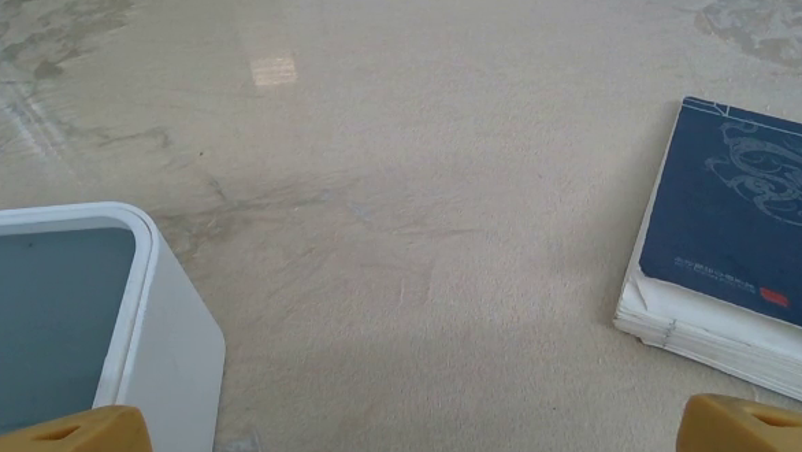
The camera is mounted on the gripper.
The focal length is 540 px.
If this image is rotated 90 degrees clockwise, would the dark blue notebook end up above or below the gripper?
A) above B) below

B)

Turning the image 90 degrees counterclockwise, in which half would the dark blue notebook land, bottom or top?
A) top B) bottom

A)

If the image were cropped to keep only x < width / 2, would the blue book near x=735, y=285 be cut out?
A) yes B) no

A)

